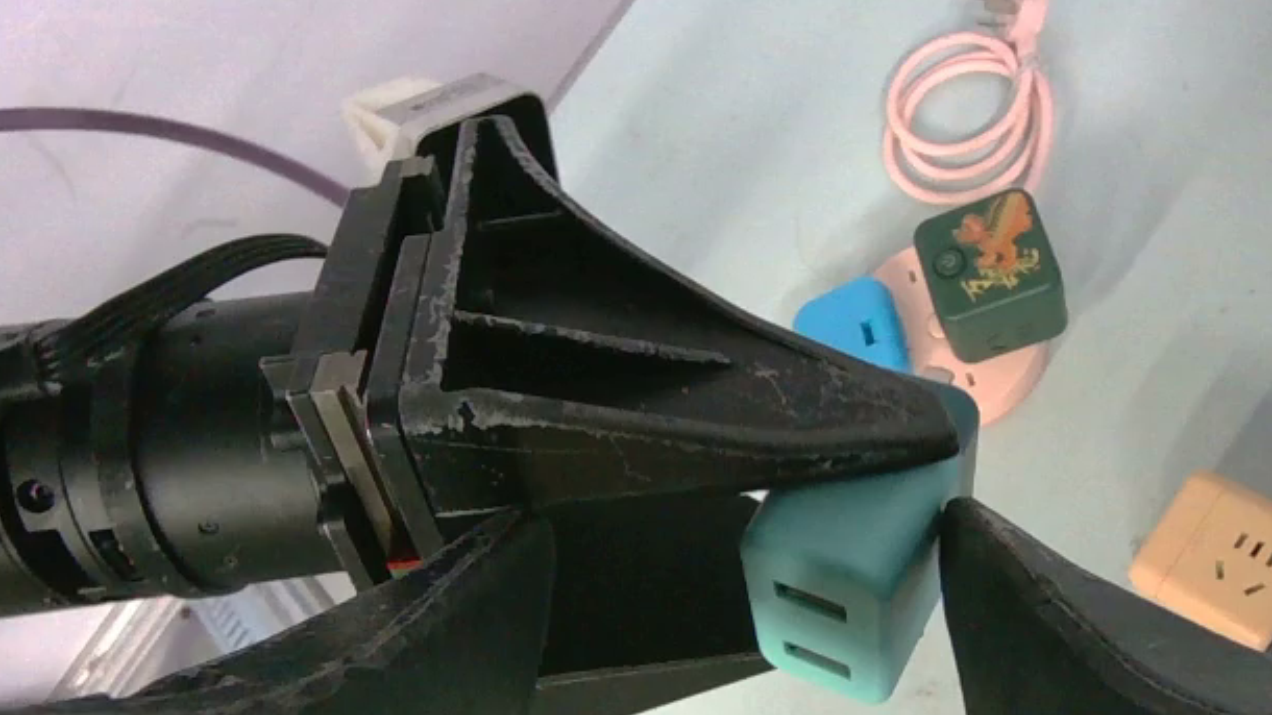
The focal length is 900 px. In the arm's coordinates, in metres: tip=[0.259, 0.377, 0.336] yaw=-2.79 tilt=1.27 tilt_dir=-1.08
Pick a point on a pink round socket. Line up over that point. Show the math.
Pink round socket: pixel (1001, 378)
Spot straight below the gripper: (743, 523)
Gap right in the picture ~ 0.008 m
Gap up in the picture ~ 0.135 m
Picture right, in the arm's axes = (cos(yaw), sin(yaw)) = (cos(-2.79), sin(-2.79)) = (-0.939, -0.344)
Picture up, in the arm's axes = (-sin(yaw), cos(yaw)) = (0.344, -0.939)
Move = gap right * picture right + gap up * picture up = 0.008 * (-0.939, -0.344) + 0.135 * (0.344, -0.939) = (0.039, -0.130) m
New position = tip + move = (0.259, 0.377) + (0.039, -0.130) = (0.298, 0.247) m
Distance to move = sqrt(0.039**2 + (-0.130)**2) = 0.136 m
Lined up already (within 0.02 m)? 0.136 >= 0.02, so no
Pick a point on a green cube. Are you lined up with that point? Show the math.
Green cube: pixel (989, 263)
Spot straight below the gripper: (743, 523)
Gap right in the picture ~ 0.016 m
Gap up in the picture ~ 0.168 m
Picture right, in the arm's axes = (cos(yaw), sin(yaw)) = (cos(-2.79), sin(-2.79)) = (-0.939, -0.344)
Picture up, in the arm's axes = (-sin(yaw), cos(yaw)) = (0.344, -0.939)
Move = gap right * picture right + gap up * picture up = 0.016 * (-0.939, -0.344) + 0.168 * (0.344, -0.939) = (0.043, -0.163) m
New position = tip + move = (0.259, 0.377) + (0.043, -0.163) = (0.302, 0.214) m
Distance to move = sqrt(0.043**2 + (-0.163)**2) = 0.169 m
Lined up (within 0.02 m)? 0.169 >= 0.02, so no
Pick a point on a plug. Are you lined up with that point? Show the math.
Plug: pixel (1229, 559)
Spot straight below the gripper: (743, 523)
Gap right in the picture ~ 0.092 m
Gap up in the picture ~ 0.032 m, after correcting for the viewing angle (in raw pixels, the point is below the landing spot)
Picture right, in the arm's axes = (cos(yaw), sin(yaw)) = (cos(-2.79), sin(-2.79)) = (-0.939, -0.344)
Picture up, in the arm's axes = (-sin(yaw), cos(yaw)) = (0.344, -0.939)
Move = gap right * picture right + gap up * picture up = 0.092 * (-0.939, -0.344) + 0.032 * (0.344, -0.939) = (-0.075, -0.062) m
New position = tip + move = (0.259, 0.377) + (-0.075, -0.062) = (0.184, 0.315) m
Distance to move = sqrt((-0.075)**2 + (-0.062)**2) = 0.097 m
Lined up (within 0.02 m)? 0.097 >= 0.02, so no
